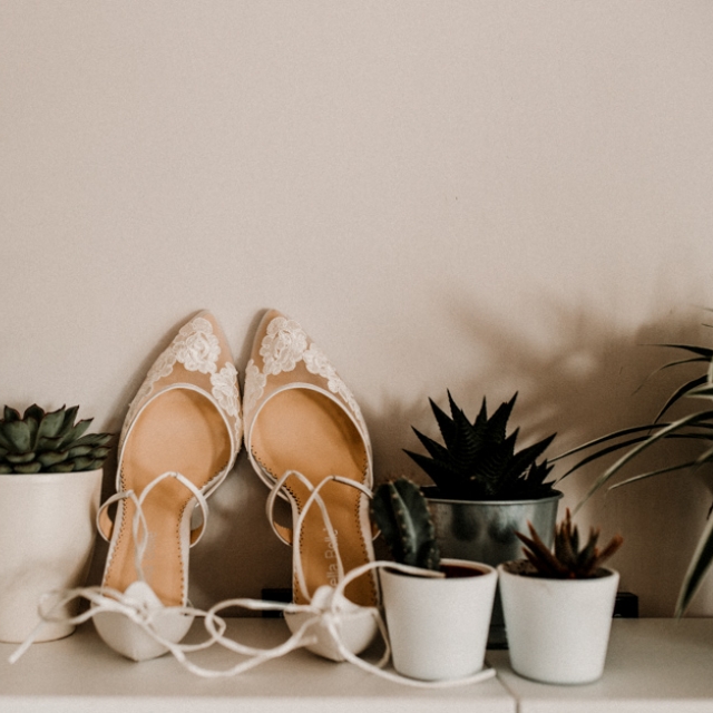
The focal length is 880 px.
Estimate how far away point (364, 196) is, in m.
0.716
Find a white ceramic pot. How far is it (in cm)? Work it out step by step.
Position in the image: (27, 546)
Endpoints: (7, 640), (40, 475)
Size in pixels = √((40 − 7)² + (640 − 475)²) = 168 px
True size ≈ 11.9 cm
Distance = focal length × true size ÷ size in pixels = 880 × 11.9 ÷ 168 = 62.3 cm
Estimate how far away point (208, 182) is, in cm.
72.0
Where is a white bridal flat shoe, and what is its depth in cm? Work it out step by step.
Position in the image: (166, 488)
Endpoints: (126, 655), (206, 311)
Size in pixels = √((206 − 126)² + (655 − 311)²) = 353 px
True size ≈ 27.3 cm
Distance = focal length × true size ÷ size in pixels = 880 × 27.3 ÷ 353 = 68.1 cm
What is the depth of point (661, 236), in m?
0.710
